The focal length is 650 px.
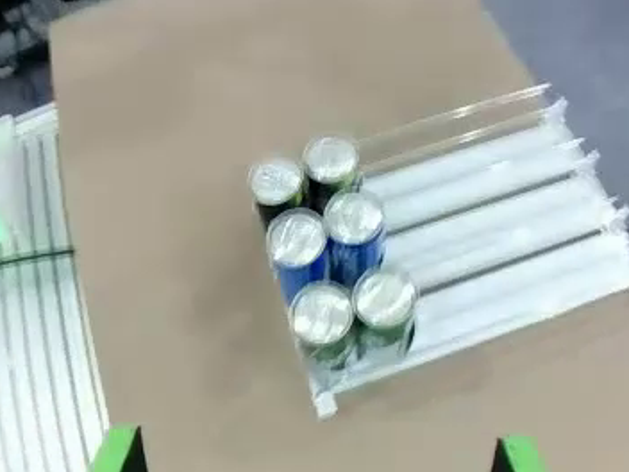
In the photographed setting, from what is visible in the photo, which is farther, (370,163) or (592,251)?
(370,163)

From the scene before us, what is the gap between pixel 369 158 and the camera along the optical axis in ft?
2.432

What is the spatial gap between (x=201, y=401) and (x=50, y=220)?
42.5 centimetres

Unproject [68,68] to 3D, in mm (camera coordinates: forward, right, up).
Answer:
(855, -349, 241)

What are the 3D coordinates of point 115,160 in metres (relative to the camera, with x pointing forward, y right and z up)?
(0.777, -0.249, 0.096)

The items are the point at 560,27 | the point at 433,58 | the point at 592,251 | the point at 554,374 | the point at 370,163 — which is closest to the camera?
the point at 554,374

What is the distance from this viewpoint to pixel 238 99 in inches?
31.40

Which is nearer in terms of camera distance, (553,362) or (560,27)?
(553,362)

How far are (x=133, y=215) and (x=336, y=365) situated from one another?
12.64 inches

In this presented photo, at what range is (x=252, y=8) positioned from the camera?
34.07 inches

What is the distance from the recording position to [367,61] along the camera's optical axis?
0.805 m

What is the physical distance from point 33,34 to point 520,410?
1.933 metres

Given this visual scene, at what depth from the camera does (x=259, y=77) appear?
0.809 meters

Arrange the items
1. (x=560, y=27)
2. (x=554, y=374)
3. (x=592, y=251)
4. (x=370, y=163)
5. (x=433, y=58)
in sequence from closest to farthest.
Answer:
1. (x=554, y=374)
2. (x=592, y=251)
3. (x=370, y=163)
4. (x=433, y=58)
5. (x=560, y=27)

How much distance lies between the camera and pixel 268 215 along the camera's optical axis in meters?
0.613

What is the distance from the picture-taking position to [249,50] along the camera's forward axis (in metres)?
0.831

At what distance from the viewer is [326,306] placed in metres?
0.516

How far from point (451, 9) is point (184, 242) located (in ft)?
1.555

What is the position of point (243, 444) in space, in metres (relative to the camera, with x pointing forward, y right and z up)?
(0.613, -0.070, -0.206)

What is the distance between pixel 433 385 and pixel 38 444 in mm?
518

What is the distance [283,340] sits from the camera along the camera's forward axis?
656mm

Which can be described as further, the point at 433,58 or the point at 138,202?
the point at 433,58

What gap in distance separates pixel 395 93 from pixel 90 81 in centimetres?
41.6
